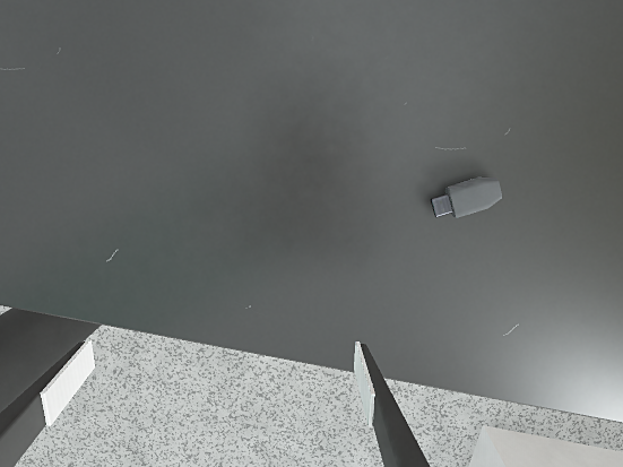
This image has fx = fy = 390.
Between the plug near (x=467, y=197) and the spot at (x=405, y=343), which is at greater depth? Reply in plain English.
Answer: Between the plug near (x=467, y=197) and the spot at (x=405, y=343), the one lying at greater depth is the spot at (x=405, y=343).
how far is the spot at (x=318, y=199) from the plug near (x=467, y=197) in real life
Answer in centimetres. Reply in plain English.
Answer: The spot at (x=318, y=199) lies at a distance from the plug near (x=467, y=197) of about 5.9 cm.
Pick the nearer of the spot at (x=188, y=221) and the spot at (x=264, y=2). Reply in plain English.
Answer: Of the spot at (x=264, y=2) and the spot at (x=188, y=221), the one nearer the lens is the spot at (x=264, y=2).
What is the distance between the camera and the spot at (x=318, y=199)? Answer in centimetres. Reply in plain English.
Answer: Relative to the camera, the spot at (x=318, y=199) sits at a depth of 16.6 cm.
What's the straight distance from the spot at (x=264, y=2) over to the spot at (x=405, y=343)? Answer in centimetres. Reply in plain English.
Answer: The spot at (x=264, y=2) and the spot at (x=405, y=343) are 15.5 cm apart.
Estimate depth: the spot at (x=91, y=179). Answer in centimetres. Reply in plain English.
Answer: In this image, the depth of the spot at (x=91, y=179) is roughly 16.6 cm.
